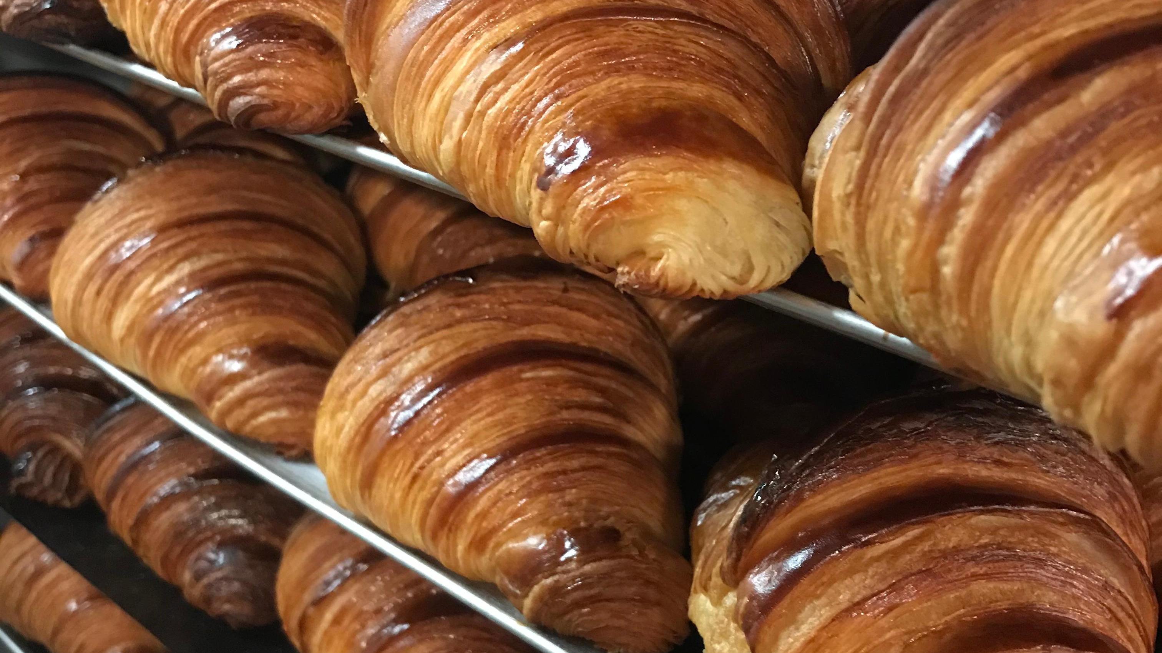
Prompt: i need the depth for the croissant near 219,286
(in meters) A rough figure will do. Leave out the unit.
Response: 0.30

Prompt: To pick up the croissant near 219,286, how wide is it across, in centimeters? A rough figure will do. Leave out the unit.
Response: 8

